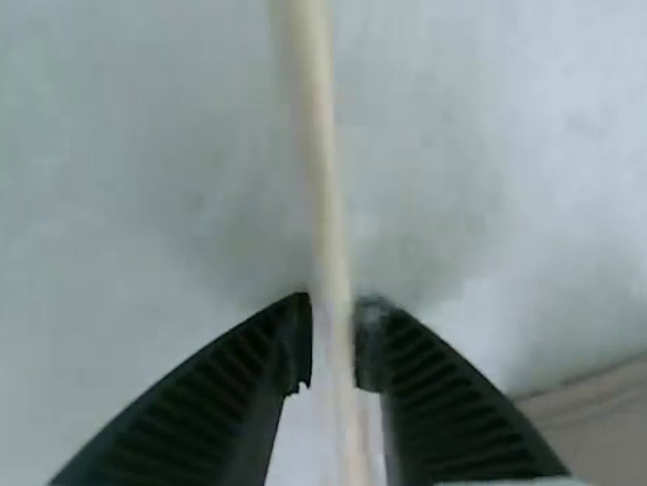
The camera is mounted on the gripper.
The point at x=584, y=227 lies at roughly 5.1 in from the camera.
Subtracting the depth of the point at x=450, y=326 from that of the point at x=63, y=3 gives -1.2 in.
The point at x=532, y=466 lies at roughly 3.5 in from the camera.
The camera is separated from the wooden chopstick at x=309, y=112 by 4.7 in.
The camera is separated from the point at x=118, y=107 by 4.5 in.
